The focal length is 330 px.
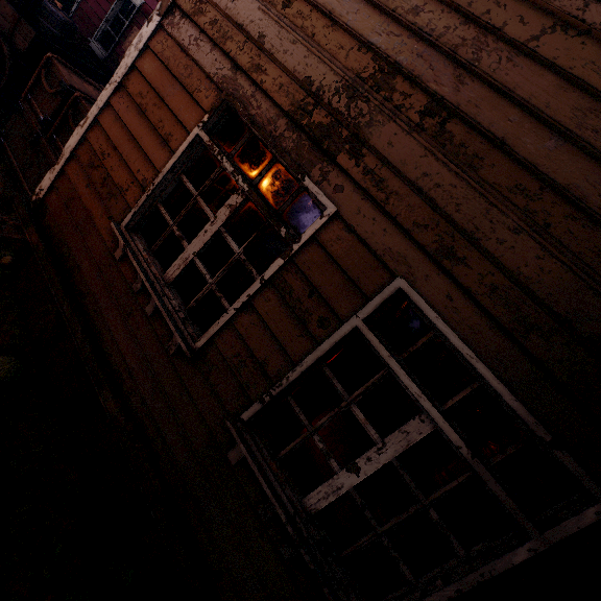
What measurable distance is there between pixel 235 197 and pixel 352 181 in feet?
3.06

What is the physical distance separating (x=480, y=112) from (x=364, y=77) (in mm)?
775

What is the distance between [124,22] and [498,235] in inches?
410

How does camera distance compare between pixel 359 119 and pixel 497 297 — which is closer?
pixel 497 297

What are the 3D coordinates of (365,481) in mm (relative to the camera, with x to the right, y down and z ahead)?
(935, 2579, 4773)

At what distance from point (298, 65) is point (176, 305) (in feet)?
6.54

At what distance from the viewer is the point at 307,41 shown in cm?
235

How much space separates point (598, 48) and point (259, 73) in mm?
2039

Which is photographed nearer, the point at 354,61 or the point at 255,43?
the point at 354,61

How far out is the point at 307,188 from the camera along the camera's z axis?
7.40 ft

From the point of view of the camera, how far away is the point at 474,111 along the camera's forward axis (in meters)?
1.84

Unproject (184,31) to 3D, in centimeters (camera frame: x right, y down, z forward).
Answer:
(-100, -232, 287)

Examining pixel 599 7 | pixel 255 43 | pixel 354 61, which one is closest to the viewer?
pixel 599 7

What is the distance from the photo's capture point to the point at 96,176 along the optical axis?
324cm

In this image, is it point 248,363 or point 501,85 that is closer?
point 501,85

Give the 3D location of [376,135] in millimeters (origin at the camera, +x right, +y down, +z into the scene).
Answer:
(474, -1030, 2063)

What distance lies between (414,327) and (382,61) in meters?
1.70

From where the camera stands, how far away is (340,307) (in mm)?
2089

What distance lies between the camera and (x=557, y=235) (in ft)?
5.40

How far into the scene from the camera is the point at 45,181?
3585mm

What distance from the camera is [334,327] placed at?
2.11 metres

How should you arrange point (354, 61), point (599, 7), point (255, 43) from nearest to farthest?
point (599, 7) < point (354, 61) < point (255, 43)

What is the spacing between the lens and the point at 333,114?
2219 mm
